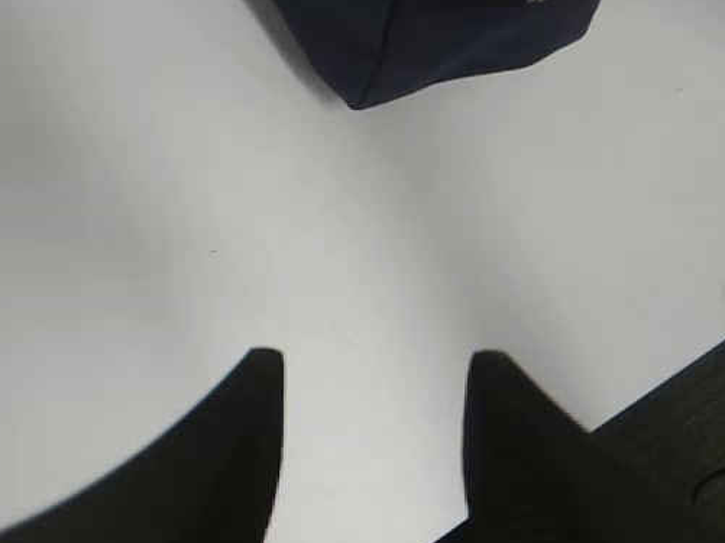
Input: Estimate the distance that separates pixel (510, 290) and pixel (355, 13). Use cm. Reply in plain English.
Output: My estimate is 16.3 centimeters.
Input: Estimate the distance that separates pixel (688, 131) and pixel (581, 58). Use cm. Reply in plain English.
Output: My estimate is 7.2 centimeters.
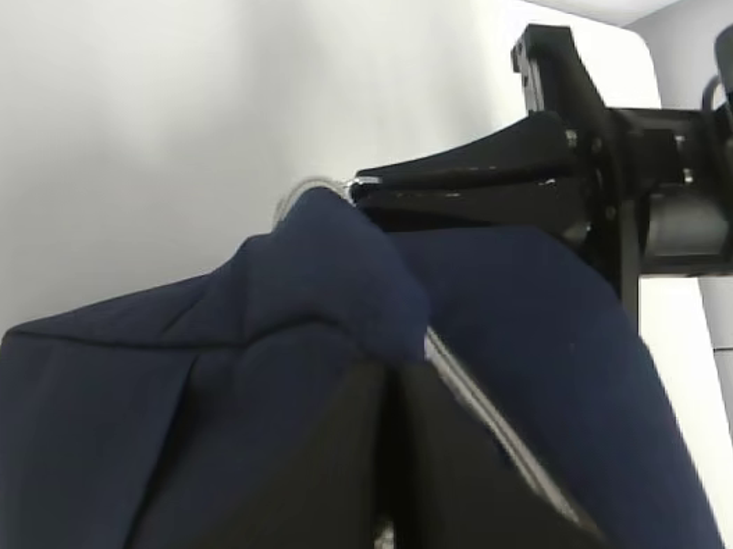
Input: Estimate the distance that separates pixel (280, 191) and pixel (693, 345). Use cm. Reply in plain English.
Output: My estimate is 53.2 centimeters.
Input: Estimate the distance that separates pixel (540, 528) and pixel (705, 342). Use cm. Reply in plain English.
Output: My estimate is 74.8 centimeters.
